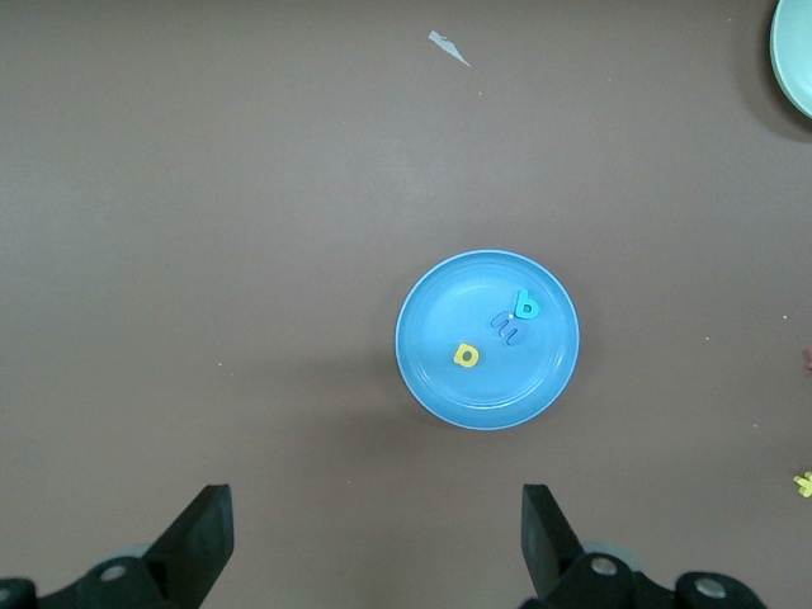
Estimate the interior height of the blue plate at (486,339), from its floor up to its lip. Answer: 0.016 meters
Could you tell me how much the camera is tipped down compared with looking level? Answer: 84°
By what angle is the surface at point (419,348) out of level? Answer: 19°
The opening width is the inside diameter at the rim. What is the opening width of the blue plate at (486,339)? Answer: 0.184 meters
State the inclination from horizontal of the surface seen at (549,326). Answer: 13°
